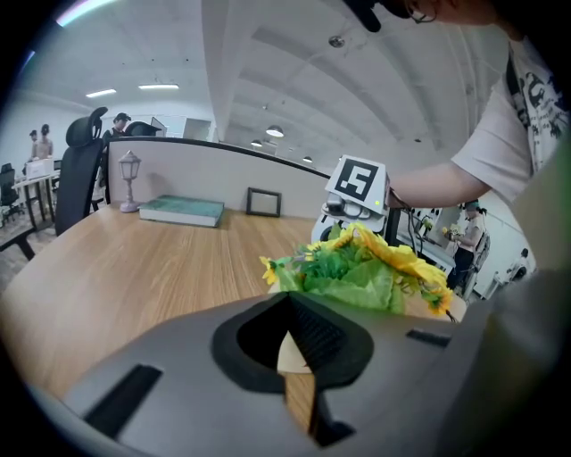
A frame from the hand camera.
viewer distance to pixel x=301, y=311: 8.6cm
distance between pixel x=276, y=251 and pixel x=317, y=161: 672.9cm
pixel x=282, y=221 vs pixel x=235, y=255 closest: pixel x=235, y=255
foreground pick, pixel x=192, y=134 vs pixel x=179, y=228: pixel x=179, y=228
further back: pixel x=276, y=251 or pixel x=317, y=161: pixel x=317, y=161
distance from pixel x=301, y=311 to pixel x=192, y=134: 529.1cm
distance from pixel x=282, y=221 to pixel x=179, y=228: 37.6cm
